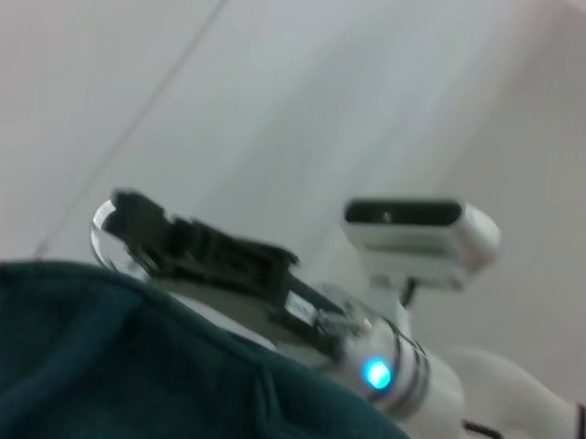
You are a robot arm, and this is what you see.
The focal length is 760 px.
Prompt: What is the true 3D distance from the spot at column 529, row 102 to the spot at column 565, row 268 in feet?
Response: 1.2 ft.

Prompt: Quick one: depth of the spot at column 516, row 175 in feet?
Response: 5.6 ft.

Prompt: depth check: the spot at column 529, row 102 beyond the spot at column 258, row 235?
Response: Yep.

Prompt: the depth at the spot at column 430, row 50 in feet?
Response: 4.0 ft.

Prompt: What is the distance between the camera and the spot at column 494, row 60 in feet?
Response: 5.0 ft.

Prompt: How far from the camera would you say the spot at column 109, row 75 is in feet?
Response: 2.1 ft.

